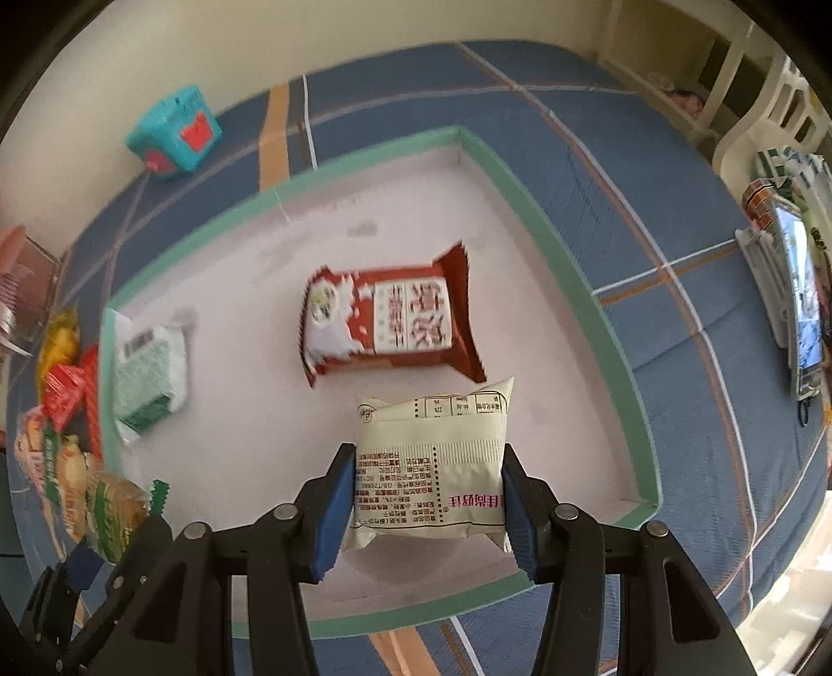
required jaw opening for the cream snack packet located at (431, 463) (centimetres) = 5.0
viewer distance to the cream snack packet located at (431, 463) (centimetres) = 10.2
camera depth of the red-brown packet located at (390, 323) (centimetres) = 13.0
